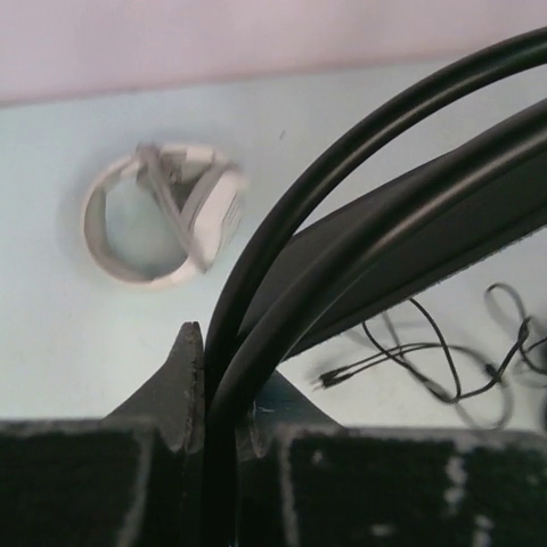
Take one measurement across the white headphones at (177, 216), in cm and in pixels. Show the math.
Real size: about 19.0 cm
Endpoints: (85, 197), (235, 228)
Size in the image = sqrt((235 - 85)^2 + (228 - 197)^2) = 153 px
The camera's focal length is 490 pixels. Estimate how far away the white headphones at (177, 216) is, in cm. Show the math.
Depth = focal length * real size / size in the image = 490 * 19.0 / 153 = 60.8 cm
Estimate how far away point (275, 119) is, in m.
0.69
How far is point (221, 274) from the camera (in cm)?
61.6
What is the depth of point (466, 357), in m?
0.56
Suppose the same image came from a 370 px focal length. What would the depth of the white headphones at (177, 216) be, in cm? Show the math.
Depth = focal length * real size / size in the image = 370 * 19.0 / 153 = 45.9 cm
